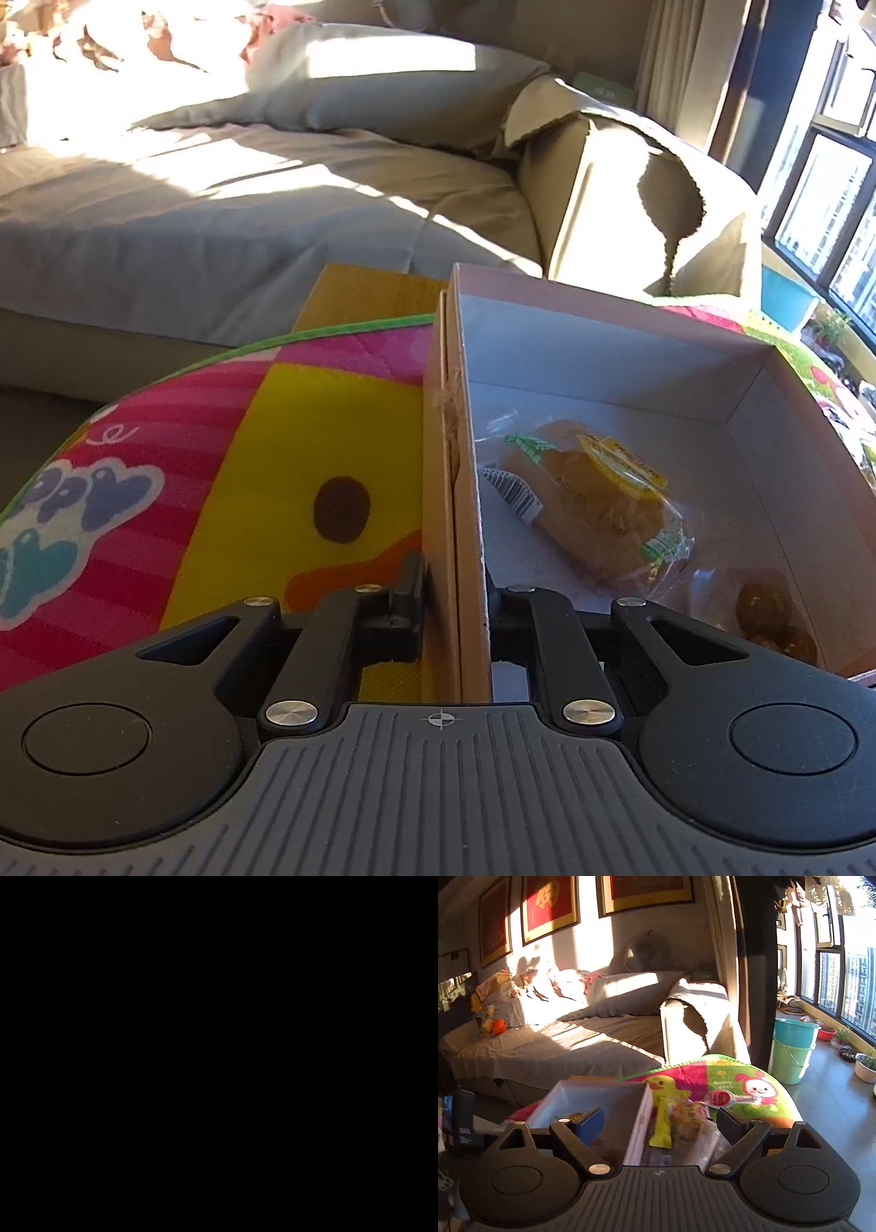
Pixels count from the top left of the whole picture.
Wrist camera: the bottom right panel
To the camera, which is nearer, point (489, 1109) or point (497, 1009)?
point (489, 1109)

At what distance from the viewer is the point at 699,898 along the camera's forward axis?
3.507 ft

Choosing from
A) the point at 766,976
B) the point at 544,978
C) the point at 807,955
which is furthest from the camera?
the point at 807,955

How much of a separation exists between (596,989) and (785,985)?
129.47 inches

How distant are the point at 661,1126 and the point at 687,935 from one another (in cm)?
133.3

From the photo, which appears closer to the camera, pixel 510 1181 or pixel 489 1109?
pixel 510 1181

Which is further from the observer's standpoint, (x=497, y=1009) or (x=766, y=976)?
(x=497, y=1009)

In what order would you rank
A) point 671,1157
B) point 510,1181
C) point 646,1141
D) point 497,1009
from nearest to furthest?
point 510,1181
point 671,1157
point 646,1141
point 497,1009

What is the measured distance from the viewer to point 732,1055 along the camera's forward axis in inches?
25.87

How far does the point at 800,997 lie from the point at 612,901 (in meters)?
3.31

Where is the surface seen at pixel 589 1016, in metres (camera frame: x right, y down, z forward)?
(-0.513, -0.325, 1.392)

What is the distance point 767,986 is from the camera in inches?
40.82

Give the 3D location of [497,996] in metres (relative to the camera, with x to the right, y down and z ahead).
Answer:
(-1.629, -0.652, 1.490)

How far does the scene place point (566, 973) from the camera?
1.32 m

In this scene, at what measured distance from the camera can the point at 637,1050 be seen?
0.84 meters

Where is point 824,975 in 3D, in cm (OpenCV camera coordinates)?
(251.7, -132.6, 216.4)

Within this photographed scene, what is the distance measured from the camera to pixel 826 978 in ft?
6.94

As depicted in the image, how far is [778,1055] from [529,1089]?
159.2 cm

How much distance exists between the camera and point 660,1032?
0.98m

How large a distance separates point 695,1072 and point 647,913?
1.31 m

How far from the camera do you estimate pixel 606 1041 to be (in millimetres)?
939

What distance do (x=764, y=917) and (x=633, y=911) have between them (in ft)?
3.00

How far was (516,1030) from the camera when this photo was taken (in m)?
1.41
